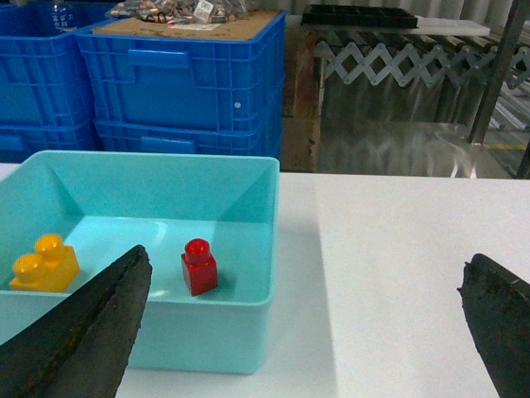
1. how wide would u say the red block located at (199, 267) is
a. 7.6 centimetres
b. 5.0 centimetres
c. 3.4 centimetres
c
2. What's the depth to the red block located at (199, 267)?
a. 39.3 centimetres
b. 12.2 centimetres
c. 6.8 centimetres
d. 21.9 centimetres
a
